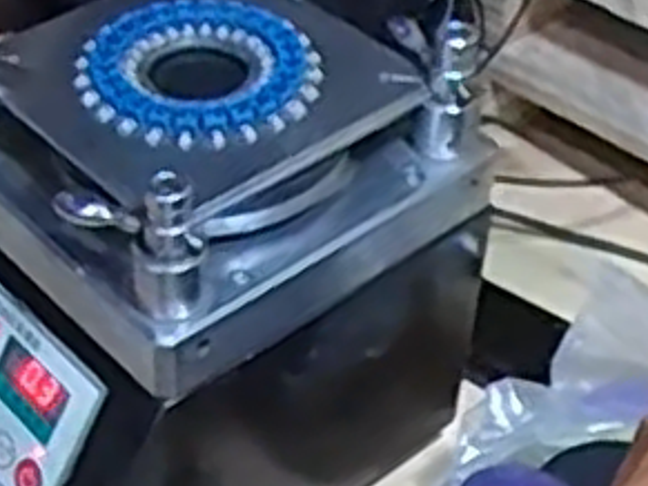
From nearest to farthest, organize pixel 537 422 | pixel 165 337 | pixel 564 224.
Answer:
1. pixel 165 337
2. pixel 537 422
3. pixel 564 224

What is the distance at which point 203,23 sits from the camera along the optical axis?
0.68 metres

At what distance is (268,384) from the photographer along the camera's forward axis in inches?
30.47

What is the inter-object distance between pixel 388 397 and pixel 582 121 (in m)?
0.50

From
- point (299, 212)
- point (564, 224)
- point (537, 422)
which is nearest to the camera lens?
point (299, 212)

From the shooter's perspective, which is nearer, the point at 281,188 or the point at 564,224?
the point at 281,188

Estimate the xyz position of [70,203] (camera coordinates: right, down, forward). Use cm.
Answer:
(-11.3, -1.7, 58.5)

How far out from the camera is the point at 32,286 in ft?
2.09

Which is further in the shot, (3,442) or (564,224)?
(564,224)

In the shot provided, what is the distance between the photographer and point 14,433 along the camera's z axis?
653 millimetres

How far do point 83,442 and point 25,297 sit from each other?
0.08m

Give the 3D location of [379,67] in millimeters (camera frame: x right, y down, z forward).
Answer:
(27, -87, 664)

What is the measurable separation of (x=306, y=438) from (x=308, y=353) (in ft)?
0.23

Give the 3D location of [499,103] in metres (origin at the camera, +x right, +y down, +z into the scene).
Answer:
(0.170, -0.136, 1.319)

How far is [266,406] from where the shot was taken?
78.6cm

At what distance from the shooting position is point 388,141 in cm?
66.1

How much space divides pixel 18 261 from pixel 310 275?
0.14m

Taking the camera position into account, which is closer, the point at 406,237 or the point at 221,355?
the point at 221,355

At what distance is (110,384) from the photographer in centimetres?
60.8

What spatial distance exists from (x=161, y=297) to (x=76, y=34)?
0.564 feet

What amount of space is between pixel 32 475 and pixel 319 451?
9.07 inches

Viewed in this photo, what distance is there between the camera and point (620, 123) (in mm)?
1231

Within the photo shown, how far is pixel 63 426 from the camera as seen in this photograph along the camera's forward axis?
625 millimetres
